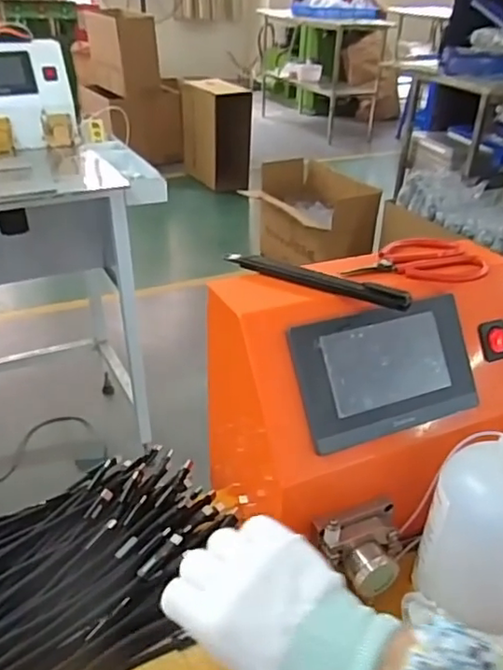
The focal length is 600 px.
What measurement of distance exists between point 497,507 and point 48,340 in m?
2.15

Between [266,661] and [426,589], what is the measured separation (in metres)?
0.17

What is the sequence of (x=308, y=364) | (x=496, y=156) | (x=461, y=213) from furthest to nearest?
1. (x=496, y=156)
2. (x=461, y=213)
3. (x=308, y=364)

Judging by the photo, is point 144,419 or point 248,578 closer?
point 248,578

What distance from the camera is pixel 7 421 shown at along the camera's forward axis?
1764 millimetres

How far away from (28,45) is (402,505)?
4.327 feet

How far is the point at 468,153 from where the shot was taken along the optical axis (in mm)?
2232

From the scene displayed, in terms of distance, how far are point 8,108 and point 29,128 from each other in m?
0.05

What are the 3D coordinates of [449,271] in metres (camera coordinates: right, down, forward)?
(0.147, -0.046, 0.451)

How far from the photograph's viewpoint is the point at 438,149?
2.53 meters

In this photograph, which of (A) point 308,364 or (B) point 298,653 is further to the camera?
(A) point 308,364

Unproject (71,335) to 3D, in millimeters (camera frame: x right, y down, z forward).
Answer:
(-681, 8, 2317)

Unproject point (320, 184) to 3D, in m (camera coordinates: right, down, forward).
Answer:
(0.304, -0.649, 2.711)

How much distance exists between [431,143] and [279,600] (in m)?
2.54

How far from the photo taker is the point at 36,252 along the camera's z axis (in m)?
1.50

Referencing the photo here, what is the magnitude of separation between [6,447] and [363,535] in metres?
1.58

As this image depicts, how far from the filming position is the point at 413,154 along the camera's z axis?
256.8 cm

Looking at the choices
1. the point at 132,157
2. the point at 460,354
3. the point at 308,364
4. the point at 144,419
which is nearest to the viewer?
the point at 308,364

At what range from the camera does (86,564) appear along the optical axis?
1.332ft

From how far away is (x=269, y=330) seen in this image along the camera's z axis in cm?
38.6

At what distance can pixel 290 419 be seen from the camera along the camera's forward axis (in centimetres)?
38.2

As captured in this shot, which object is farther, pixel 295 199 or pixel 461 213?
pixel 295 199

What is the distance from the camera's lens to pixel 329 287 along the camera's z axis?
0.42 m
